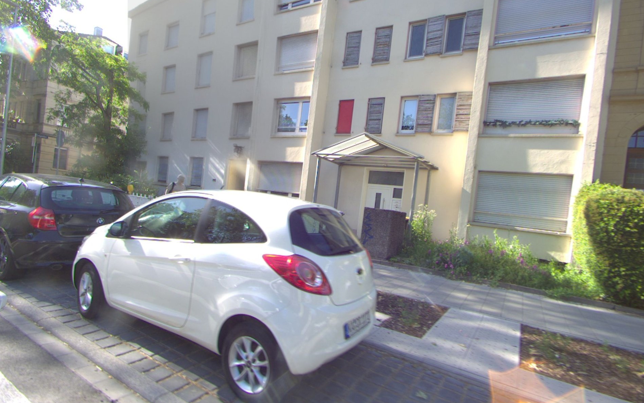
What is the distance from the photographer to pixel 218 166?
18618 mm

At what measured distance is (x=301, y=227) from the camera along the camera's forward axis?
2.59 m

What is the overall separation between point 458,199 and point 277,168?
26.0ft

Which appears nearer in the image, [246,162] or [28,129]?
[246,162]

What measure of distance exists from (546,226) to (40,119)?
1547 inches

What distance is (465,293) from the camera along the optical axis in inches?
257

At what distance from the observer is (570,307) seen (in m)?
6.27

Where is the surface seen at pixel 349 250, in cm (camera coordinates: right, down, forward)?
(23, 40, 282)

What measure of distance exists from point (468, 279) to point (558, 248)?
165 inches

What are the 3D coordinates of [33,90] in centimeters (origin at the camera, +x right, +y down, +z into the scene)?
(-2704, -1004, 3181)

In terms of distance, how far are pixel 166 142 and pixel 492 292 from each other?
1993cm

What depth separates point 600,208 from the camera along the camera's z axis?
256 inches

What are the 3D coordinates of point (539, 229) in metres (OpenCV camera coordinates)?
(6.67, 0.82, 10.27)

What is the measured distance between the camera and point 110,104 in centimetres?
2094

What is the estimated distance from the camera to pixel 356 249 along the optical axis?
9.40ft

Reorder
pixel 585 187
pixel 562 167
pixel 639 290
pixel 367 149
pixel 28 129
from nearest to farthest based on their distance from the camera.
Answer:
pixel 639 290
pixel 585 187
pixel 562 167
pixel 367 149
pixel 28 129

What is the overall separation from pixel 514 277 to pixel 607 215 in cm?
206

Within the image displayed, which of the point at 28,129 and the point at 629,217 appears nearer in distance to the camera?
the point at 629,217

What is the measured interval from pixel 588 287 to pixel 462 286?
3107 millimetres

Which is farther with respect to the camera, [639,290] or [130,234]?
[639,290]

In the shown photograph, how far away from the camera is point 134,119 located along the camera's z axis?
22251 millimetres

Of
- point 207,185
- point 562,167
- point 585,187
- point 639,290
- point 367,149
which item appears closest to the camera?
point 639,290

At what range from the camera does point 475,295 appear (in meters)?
6.42
